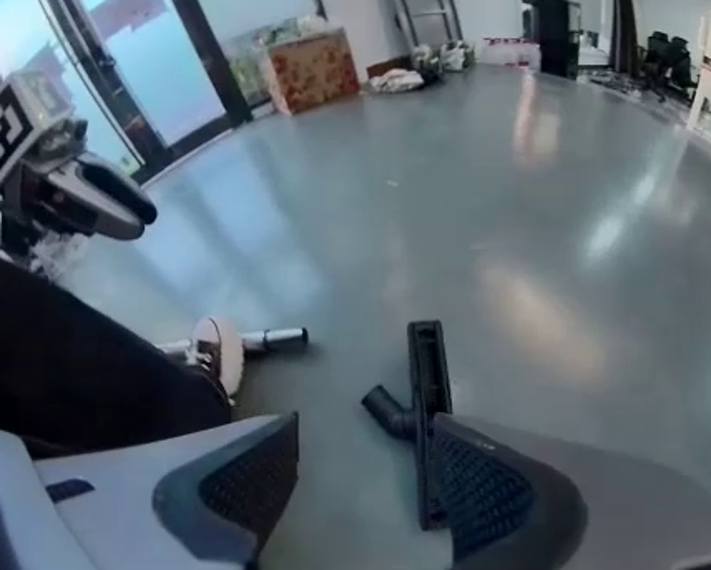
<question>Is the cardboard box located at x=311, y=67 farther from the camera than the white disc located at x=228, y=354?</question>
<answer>Yep.</answer>
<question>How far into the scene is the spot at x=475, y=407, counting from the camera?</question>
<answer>Approximately 296 millimeters.</answer>
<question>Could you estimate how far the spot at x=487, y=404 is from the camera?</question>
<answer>Approximately 295 millimeters.</answer>
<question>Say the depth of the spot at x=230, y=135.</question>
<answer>Approximately 1640 millimeters.</answer>
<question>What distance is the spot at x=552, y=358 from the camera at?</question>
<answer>Approximately 302 millimeters.</answer>
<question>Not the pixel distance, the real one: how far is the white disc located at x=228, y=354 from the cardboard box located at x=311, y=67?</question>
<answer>Approximately 1838 millimeters.</answer>
